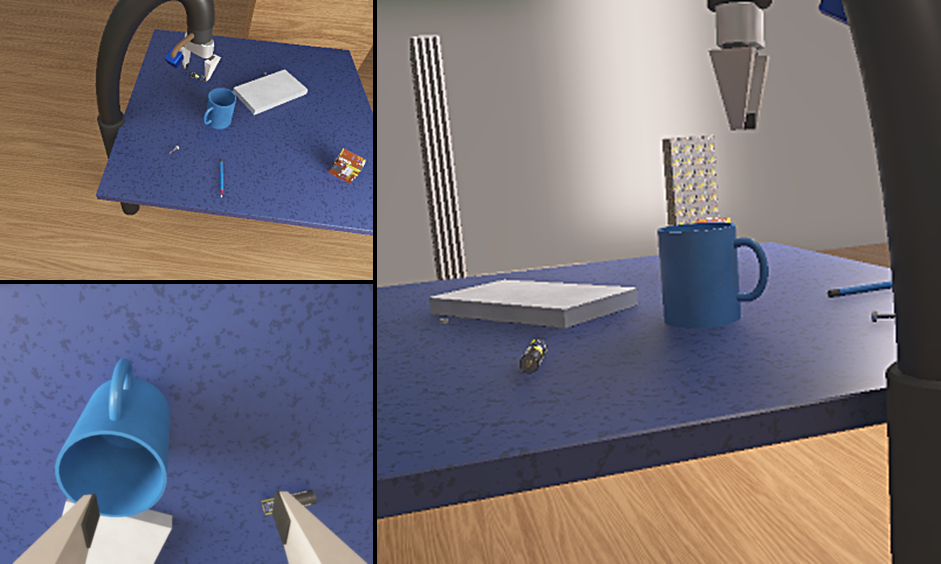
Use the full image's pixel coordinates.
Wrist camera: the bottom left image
Find: distance between gripper tips and the battery @ (x=300, y=496).

31 centimetres.

Forward gap along the gripper's pointing direction between gripper tips and the mug @ (x=116, y=457)?

19 centimetres.

Quick one: lateral offset from the jaws to the mug @ (x=116, y=457)?

Left: 7 centimetres.

